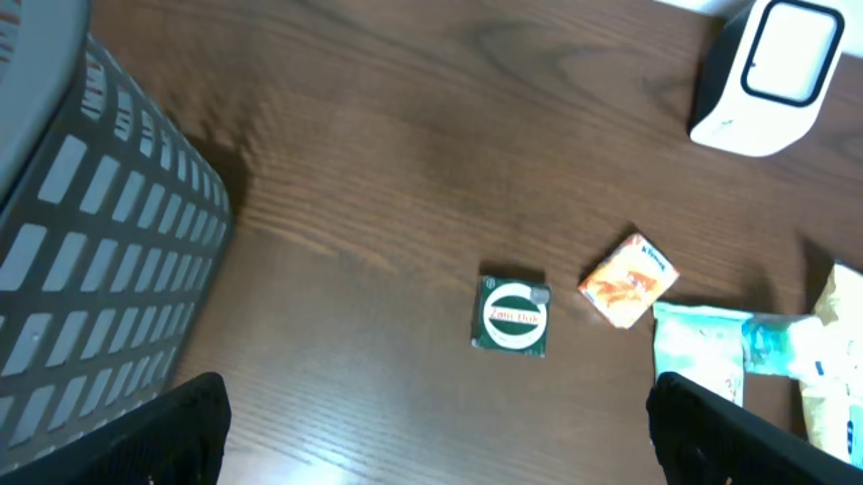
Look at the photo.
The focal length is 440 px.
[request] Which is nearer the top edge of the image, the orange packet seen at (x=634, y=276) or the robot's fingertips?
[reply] The orange packet seen at (x=634, y=276) is closer to the top edge than the robot's fingertips.
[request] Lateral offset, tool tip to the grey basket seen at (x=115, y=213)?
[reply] For the grey basket seen at (x=115, y=213): 15.5 cm to the left.
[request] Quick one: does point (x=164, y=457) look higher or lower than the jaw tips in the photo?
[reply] Point (x=164, y=457) is lower in the photo.
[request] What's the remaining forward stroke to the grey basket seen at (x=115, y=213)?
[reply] About 12.6 cm along the axis.
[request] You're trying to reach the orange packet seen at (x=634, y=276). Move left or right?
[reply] Confirmed: right.
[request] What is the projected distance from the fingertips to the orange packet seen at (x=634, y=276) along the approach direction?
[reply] Roughly 26.6 cm.
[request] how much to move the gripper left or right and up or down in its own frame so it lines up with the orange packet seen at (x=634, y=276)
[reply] To line the gripper up with the orange packet seen at (x=634, y=276) in its own frame, it should move 17.9 cm to the right and 12.6 cm down.
